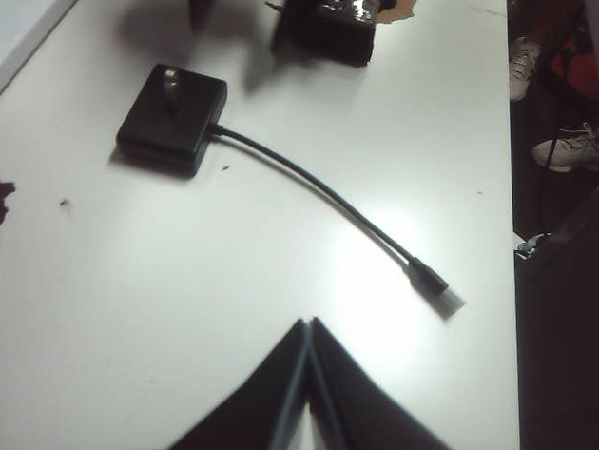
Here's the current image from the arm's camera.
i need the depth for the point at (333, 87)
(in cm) It's roughly 33.3cm from the lens.
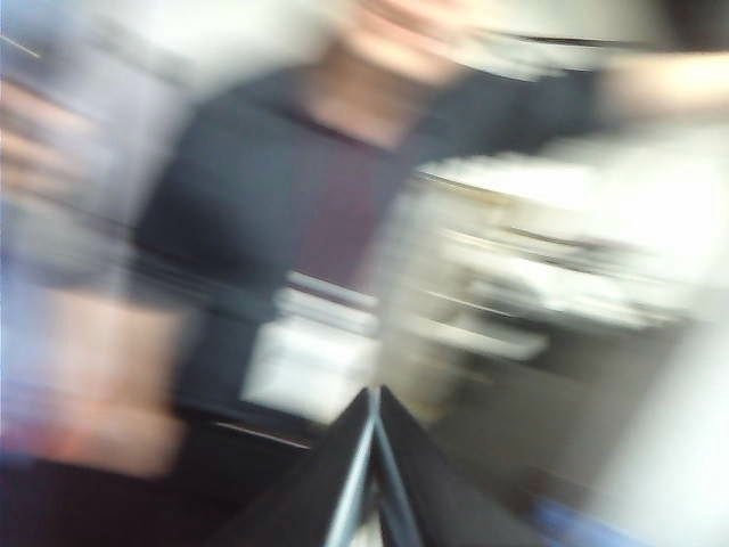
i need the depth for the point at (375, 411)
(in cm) It's roughly 9.0cm from the lens.
